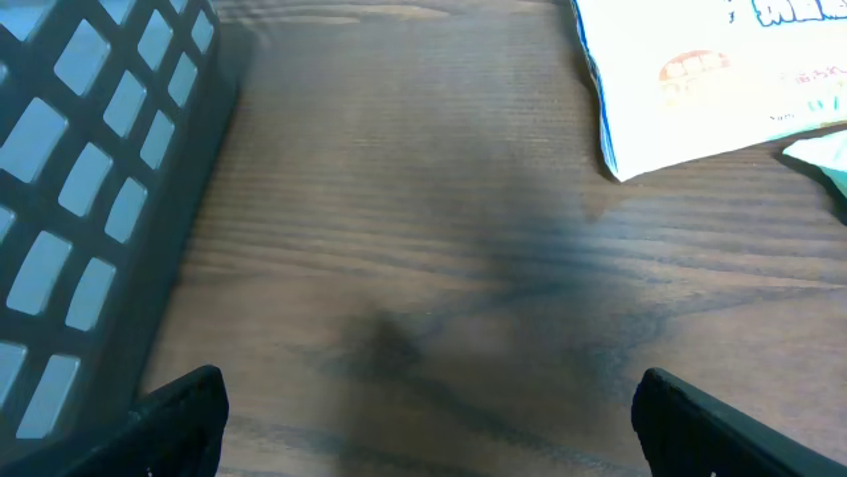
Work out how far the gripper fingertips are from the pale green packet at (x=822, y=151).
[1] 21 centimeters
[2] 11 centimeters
1
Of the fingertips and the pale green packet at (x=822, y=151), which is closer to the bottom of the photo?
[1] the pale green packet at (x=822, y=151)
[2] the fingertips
2
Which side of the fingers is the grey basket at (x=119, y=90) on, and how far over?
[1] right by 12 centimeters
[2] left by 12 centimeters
2
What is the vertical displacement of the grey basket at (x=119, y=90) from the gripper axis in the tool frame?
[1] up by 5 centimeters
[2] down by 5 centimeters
1
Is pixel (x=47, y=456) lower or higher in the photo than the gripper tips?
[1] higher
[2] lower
2
